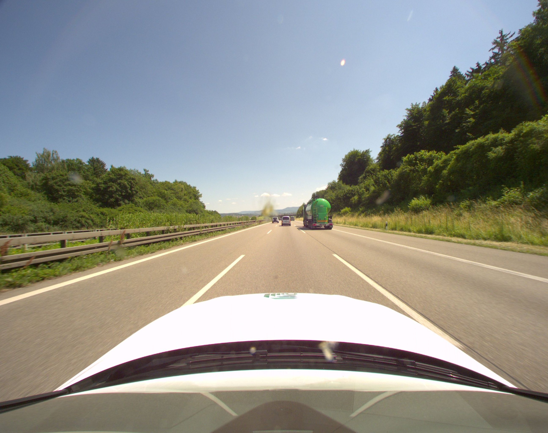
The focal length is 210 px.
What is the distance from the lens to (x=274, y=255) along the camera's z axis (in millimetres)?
8284

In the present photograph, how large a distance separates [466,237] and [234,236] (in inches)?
644

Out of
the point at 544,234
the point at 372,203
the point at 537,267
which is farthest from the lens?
the point at 372,203

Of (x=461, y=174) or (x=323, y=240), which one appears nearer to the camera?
(x=323, y=240)

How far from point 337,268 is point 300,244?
572 cm

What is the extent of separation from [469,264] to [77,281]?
35.8 feet

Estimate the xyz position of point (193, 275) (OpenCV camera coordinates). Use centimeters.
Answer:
(-227, 159, 552)

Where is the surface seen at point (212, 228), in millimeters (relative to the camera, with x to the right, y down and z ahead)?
(-6006, 1227, 18829)

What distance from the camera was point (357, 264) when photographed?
6.41 metres

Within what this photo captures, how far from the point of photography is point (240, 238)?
15216 mm

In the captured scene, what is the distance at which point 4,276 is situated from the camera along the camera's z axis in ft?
15.1

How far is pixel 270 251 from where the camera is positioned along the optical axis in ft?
29.7

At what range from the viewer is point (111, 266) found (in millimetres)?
6722

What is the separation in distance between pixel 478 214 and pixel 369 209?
24.7 meters

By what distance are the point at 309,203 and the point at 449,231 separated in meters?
16.6

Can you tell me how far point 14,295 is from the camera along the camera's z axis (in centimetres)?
424

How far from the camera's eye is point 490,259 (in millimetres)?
6741

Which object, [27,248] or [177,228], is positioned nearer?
[27,248]

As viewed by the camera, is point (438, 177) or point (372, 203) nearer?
point (438, 177)

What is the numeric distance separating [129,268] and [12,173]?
5637 centimetres

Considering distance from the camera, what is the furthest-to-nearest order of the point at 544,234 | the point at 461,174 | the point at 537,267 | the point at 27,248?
1. the point at 461,174
2. the point at 544,234
3. the point at 27,248
4. the point at 537,267

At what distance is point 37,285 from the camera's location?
4.89 meters

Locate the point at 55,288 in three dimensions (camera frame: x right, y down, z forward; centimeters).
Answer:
(-500, 163, 460)
